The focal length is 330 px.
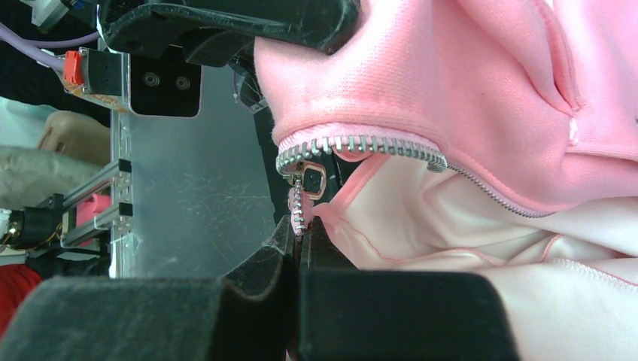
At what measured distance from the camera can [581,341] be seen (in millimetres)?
271

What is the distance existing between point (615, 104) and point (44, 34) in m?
1.60

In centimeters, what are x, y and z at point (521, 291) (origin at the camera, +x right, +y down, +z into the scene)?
(18.7, 10.0, 30.0)

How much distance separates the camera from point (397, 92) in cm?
7.9

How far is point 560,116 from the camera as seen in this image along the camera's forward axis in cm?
11.1

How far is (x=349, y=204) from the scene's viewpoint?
450 millimetres

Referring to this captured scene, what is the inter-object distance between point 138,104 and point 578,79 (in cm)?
20.6

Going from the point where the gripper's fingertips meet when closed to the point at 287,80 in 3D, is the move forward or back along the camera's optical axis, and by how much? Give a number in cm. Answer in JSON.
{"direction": "back", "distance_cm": 6.1}

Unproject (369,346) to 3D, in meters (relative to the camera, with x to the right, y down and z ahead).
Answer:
(0.004, 0.015, 0.029)

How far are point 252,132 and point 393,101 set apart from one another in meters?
0.53

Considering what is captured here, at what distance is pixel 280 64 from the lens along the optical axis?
0.296 feet

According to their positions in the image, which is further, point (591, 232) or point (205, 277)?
point (205, 277)

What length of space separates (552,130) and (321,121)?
0.09m

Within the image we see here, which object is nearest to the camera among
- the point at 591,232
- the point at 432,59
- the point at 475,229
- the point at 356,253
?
the point at 432,59

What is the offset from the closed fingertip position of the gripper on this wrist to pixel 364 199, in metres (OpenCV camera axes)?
(0.069, 0.004, 0.294)

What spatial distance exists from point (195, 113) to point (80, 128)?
6.930 ft

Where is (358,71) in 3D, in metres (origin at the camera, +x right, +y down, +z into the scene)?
(0.009, -0.027, 0.077)

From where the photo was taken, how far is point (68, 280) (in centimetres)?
3.3

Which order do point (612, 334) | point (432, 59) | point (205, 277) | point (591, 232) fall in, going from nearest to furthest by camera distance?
1. point (432, 59)
2. point (612, 334)
3. point (591, 232)
4. point (205, 277)

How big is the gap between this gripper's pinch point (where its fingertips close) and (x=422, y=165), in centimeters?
27.1

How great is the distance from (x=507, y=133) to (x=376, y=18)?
0.215 feet

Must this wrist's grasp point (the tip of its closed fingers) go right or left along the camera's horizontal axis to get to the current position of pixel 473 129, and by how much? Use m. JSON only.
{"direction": "right", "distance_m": 0.061}

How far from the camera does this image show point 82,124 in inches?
73.41

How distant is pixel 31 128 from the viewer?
75.30 inches

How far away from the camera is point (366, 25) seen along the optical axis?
79mm

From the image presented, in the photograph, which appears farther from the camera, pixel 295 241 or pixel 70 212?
pixel 70 212

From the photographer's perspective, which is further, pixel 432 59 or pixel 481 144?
pixel 481 144
